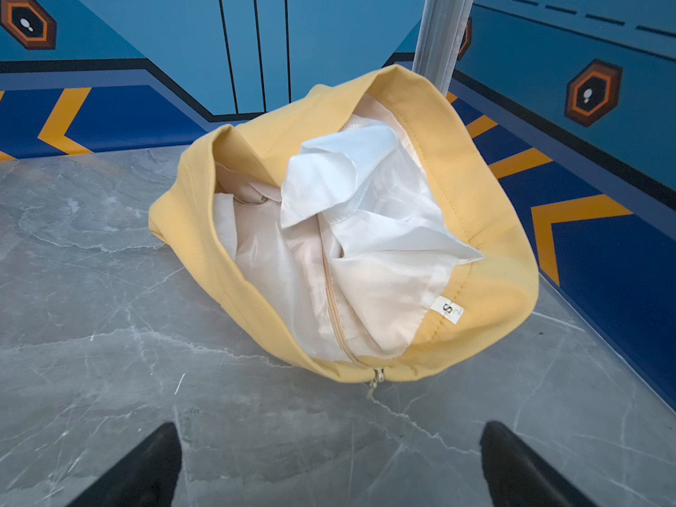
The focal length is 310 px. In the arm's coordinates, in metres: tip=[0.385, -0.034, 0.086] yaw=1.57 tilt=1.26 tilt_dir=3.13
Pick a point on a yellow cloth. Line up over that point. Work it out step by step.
Yellow cloth: pixel (492, 287)
Where the gripper would land: (321, 494)
Error right in the picture ≈ 0.095 m
Error up in the picture ≈ 0.080 m
Picture right, in the arm's axes = (cos(yaw), sin(yaw)) = (cos(1.57), sin(1.57)) = (0.001, 1.000)
Picture up, in the arm's axes = (-sin(yaw), cos(yaw)) = (-1.000, 0.001)
Move = error right × picture right + error up × picture up = 0.095 × (0.001, 1.000) + 0.080 × (-1.000, 0.001) = (-0.080, 0.095) m
New position = tip + move = (0.385, -0.034) + (-0.080, 0.095) = (0.305, 0.061) m
Distance to move = √((-0.080)² + 0.095²) = 0.124 m
Lined up before moving (within 0.02 m)? 0.124 ≥ 0.02, so no
